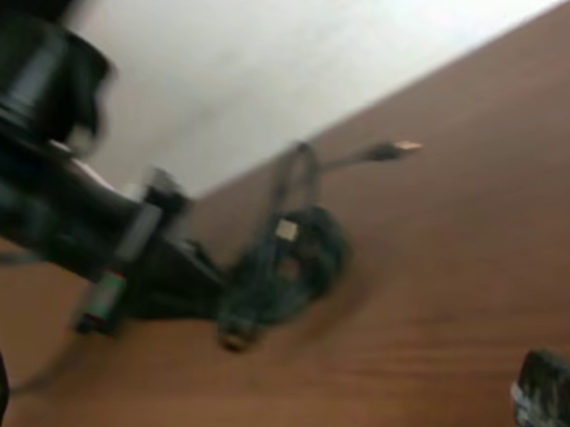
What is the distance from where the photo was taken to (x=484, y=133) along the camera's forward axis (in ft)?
1.51

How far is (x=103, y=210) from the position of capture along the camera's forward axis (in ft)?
1.00

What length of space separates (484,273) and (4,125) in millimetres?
308

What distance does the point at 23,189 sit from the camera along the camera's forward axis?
0.29m

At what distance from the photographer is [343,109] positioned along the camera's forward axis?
73.9cm

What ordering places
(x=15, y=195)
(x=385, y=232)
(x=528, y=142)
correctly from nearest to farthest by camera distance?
1. (x=15, y=195)
2. (x=528, y=142)
3. (x=385, y=232)

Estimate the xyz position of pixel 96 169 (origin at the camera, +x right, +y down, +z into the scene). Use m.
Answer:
(-0.398, -0.093, 1.092)

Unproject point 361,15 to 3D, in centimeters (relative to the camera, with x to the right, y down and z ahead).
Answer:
(9.1, -23.9, 62.6)

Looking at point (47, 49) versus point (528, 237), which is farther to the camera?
point (528, 237)

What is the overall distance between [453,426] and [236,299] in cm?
14.6

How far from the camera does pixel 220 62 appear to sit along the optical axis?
0.76 metres

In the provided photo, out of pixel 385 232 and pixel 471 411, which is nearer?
pixel 471 411

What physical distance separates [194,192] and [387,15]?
0.53m

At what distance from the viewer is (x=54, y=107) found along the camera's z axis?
0.30m

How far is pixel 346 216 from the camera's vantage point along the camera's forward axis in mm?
531

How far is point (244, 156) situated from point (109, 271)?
59.8cm

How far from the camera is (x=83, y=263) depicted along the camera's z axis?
30.3cm

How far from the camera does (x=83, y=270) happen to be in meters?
0.30

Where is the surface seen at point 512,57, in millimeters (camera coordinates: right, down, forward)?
(224, -154, 520)

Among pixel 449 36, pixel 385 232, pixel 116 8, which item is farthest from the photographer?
pixel 116 8

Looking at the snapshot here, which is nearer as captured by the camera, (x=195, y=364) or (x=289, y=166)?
(x=195, y=364)

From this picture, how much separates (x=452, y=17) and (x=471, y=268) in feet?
1.15

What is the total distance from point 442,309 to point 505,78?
26.3 centimetres
